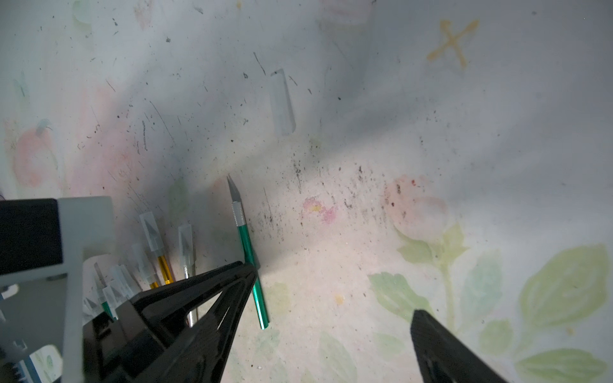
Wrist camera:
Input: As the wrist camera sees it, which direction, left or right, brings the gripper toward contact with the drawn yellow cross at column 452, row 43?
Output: Right
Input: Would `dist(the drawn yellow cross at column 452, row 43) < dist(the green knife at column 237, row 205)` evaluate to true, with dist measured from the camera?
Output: Yes
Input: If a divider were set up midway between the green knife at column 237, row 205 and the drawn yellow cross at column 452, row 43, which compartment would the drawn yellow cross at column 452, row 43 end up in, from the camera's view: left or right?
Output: Right
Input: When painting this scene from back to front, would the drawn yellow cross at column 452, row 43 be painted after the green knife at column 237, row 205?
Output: Yes
